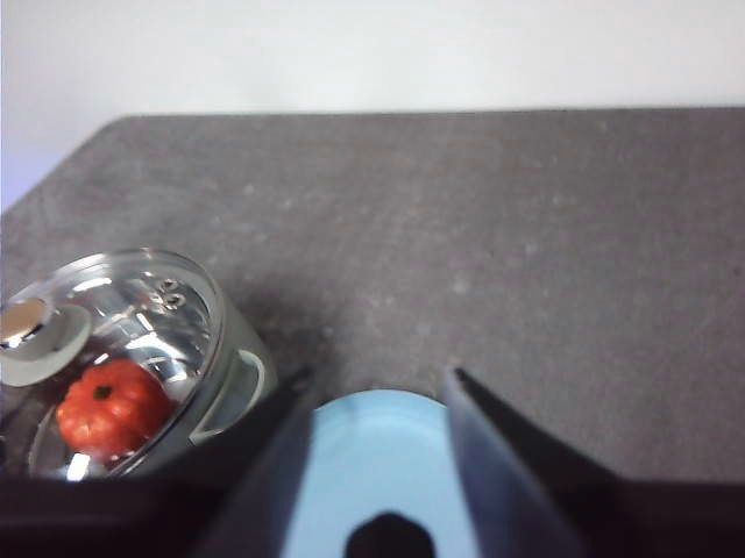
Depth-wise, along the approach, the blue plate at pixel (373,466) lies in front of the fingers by 23.1 centimetres.
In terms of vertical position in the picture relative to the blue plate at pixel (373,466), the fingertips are further up.
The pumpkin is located 34.6 centimetres from the end effector's fingertips.
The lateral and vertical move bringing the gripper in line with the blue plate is 0.7 centimetres left and 22.9 centimetres down.
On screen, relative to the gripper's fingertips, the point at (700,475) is lower.
